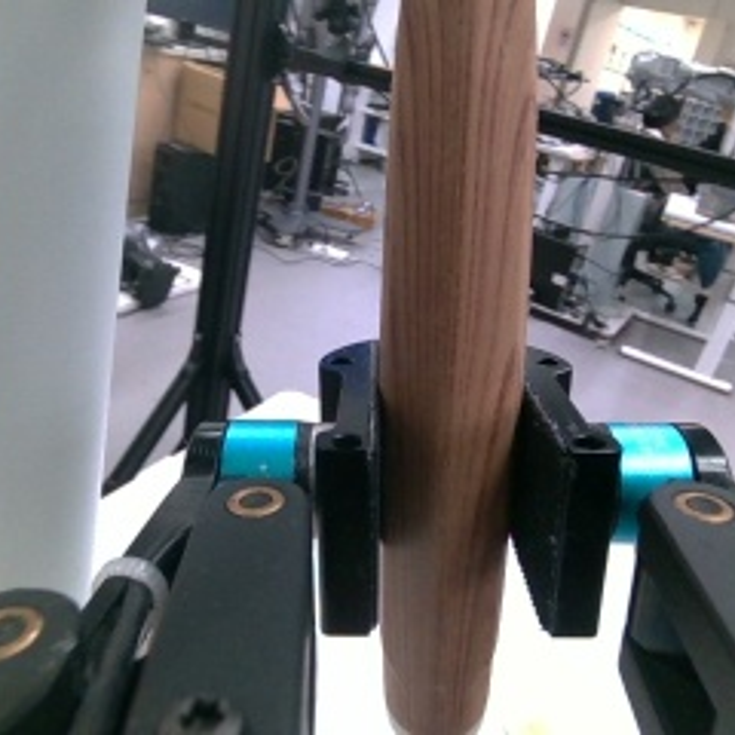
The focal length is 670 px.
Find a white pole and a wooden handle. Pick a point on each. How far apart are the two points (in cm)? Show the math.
White pole: at (59, 44), depth ≈ 7.9 cm
Wooden handle: at (460, 163), depth ≈ 7.8 cm
Difference across the image ≈ 5.0 cm
Depth difference = 7.9 − 7.8 = 0.1 cm
Straight-line distance = √(difference across the image² + depth difference²) = √(5.0² + 0.1²) = 5.0 cm
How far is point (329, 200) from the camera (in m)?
4.01
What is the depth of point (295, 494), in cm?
7.2
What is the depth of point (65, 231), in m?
0.09
